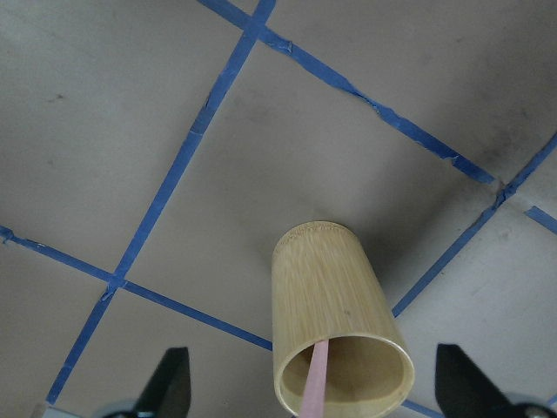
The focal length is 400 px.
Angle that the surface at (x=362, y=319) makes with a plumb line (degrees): 0
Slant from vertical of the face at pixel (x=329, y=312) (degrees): 1
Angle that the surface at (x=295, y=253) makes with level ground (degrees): 90
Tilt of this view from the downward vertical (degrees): 27
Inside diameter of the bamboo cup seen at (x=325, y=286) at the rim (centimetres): 8
